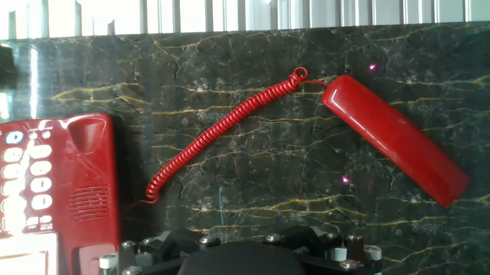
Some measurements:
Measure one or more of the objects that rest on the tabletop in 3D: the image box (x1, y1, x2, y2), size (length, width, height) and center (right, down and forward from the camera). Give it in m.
- red telephone handset: [322, 75, 469, 206], [0.196, 0.048, 0.039], [0.176, 0.003, 0.411] m
- red coiled cord: [138, 67, 328, 204], [0.254, 0.038, 0.021], [-0.021, -0.004, 0.417] m

